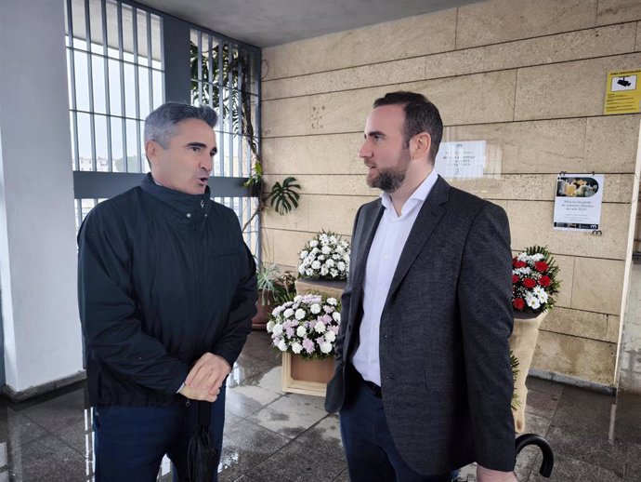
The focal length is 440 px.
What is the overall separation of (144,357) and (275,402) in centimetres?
237

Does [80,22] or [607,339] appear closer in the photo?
[607,339]

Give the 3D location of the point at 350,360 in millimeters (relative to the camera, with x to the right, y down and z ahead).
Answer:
(118, 467, 1722)

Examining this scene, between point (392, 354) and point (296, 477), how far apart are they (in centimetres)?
171

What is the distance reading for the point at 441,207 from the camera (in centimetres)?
147

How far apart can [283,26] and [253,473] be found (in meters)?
4.67

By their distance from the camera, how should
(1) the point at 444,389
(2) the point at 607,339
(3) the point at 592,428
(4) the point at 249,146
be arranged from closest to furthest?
(1) the point at 444,389, (3) the point at 592,428, (2) the point at 607,339, (4) the point at 249,146

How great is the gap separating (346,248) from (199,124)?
9.25 ft

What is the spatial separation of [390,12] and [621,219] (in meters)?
3.05

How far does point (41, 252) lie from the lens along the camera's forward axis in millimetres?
3666

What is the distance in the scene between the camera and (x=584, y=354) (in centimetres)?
415

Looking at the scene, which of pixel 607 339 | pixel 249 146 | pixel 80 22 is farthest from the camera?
pixel 249 146

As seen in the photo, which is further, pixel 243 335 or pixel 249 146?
pixel 249 146

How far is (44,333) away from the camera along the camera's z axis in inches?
148

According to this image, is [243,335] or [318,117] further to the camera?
[318,117]

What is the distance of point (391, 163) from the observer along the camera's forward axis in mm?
1606

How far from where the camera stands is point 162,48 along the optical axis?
16.1 ft

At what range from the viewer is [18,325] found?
141 inches

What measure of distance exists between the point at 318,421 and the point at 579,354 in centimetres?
261

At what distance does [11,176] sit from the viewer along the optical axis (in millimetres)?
3422

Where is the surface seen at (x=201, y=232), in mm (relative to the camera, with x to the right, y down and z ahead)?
(-480, -35, 1770)

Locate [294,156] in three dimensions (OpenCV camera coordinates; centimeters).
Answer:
(-34, -113, 594)

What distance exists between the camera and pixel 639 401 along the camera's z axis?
3.86 metres
